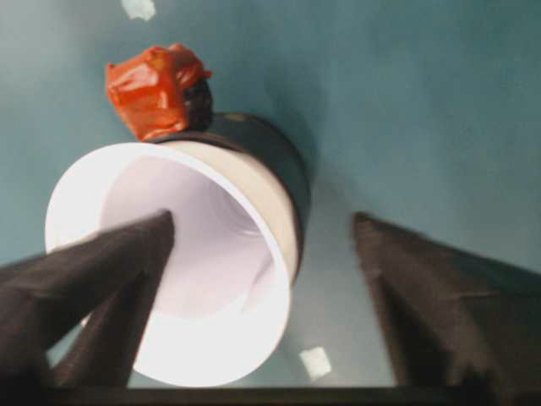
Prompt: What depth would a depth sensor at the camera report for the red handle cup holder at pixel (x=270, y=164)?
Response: 17.6 centimeters

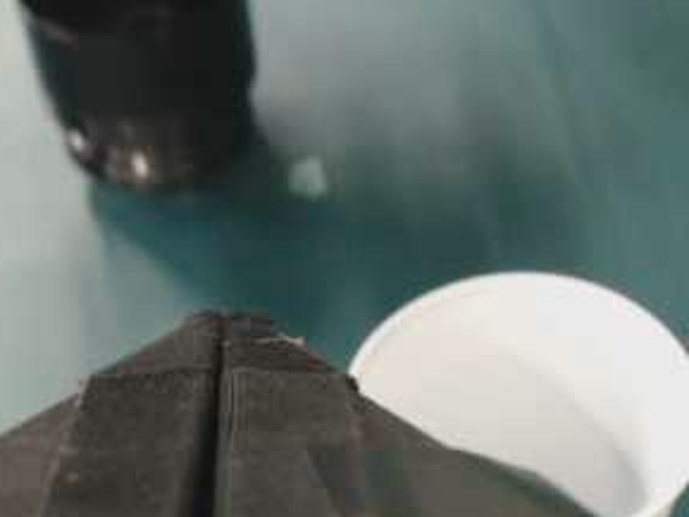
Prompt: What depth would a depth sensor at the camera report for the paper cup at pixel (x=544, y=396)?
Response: 37.7 centimeters

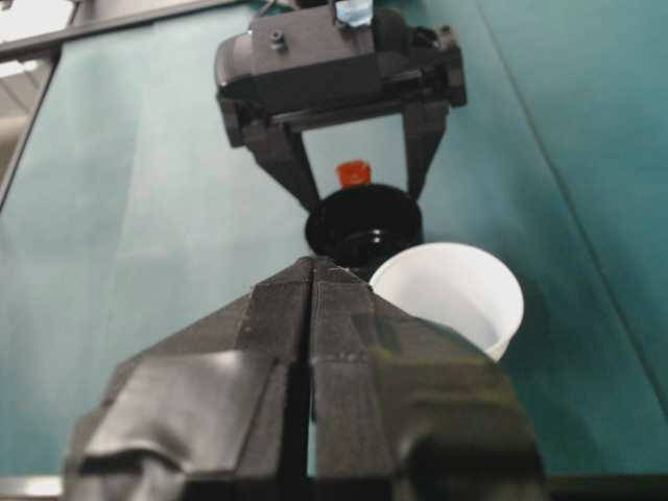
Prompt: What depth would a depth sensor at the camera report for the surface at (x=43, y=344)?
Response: 46.3 centimeters

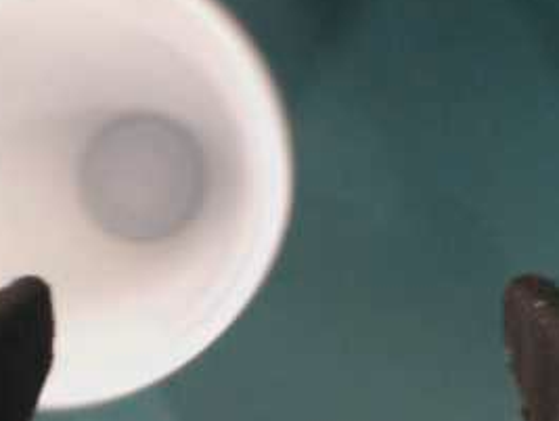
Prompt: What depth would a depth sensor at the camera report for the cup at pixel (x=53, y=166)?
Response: 28.5 centimeters

